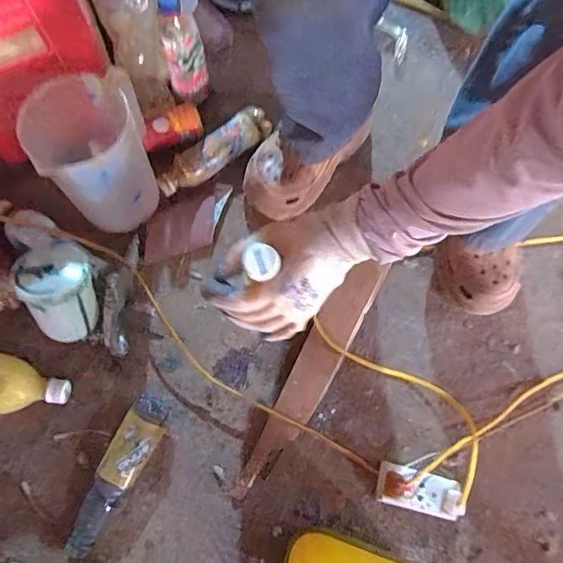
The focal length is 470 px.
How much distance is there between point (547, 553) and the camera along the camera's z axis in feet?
2.066

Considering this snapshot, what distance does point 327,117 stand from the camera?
64.0 cm

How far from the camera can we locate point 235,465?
0.657m

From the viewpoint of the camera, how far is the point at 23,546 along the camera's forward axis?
1.944 feet

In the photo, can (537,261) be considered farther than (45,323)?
Yes

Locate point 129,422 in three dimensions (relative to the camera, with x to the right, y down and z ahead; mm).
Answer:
(-196, 181, 612)

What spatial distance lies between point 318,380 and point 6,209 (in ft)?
1.702

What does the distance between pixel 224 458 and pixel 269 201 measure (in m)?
0.378

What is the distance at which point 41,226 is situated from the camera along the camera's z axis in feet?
2.241

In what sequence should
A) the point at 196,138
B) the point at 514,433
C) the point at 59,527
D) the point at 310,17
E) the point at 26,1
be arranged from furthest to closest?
1. the point at 196,138
2. the point at 514,433
3. the point at 59,527
4. the point at 26,1
5. the point at 310,17

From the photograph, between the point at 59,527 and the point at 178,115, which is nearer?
the point at 59,527

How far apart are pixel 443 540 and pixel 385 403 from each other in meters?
0.190

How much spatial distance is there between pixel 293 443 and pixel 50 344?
0.383m

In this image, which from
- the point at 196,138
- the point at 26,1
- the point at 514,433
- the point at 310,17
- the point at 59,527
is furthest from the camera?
the point at 196,138

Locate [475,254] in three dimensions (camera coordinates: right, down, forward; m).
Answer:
(0.273, -0.038, 0.660)

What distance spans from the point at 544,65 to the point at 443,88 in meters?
0.618

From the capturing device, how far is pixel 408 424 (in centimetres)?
67.5

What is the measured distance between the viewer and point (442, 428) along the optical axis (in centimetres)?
66.6

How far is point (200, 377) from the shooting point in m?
0.689

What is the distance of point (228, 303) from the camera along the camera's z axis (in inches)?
16.30

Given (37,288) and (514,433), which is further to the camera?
(514,433)

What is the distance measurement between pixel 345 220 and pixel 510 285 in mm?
401

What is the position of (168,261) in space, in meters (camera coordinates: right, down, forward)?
(-0.174, -0.030, 0.725)
